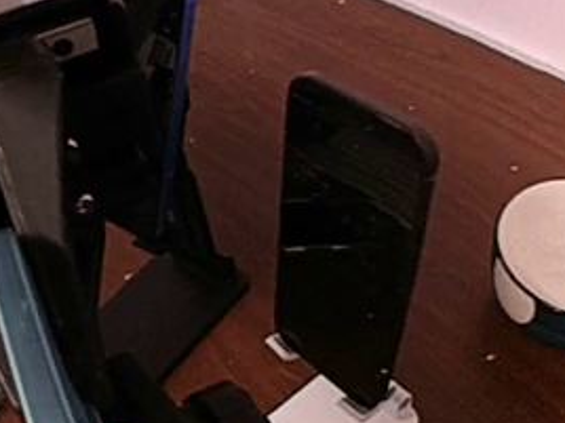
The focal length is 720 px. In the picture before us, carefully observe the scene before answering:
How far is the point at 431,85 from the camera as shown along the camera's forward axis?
0.635m

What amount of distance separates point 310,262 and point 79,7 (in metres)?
0.165

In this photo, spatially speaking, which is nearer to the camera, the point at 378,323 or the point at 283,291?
the point at 378,323

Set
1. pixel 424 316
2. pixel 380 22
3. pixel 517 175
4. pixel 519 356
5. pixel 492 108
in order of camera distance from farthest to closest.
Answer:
pixel 380 22
pixel 492 108
pixel 517 175
pixel 424 316
pixel 519 356

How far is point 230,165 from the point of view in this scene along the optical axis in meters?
0.575

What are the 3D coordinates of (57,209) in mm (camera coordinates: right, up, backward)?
(-49, 0, -153)

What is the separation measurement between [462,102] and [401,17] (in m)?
0.158

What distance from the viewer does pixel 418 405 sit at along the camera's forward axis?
1.331ft

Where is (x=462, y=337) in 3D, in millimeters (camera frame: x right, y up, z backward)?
(114, -79, -436)

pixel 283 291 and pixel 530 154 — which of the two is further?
pixel 530 154

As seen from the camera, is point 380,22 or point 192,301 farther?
point 380,22

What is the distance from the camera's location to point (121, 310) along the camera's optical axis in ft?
1.532

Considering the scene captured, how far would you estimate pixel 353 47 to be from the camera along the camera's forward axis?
2.261 feet

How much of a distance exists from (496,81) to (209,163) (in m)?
0.273

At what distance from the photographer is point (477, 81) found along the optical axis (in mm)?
635

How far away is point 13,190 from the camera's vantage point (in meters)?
0.152

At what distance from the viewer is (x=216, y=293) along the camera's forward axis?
18.55 inches

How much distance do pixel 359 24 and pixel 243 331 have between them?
15.50 inches

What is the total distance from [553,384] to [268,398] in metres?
0.173

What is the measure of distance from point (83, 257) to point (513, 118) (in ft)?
1.608

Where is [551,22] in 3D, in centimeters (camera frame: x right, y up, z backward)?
(25.7, 17.9, -63.4)

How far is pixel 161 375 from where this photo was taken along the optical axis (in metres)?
0.428

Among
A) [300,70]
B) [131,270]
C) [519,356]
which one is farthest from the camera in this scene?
[300,70]
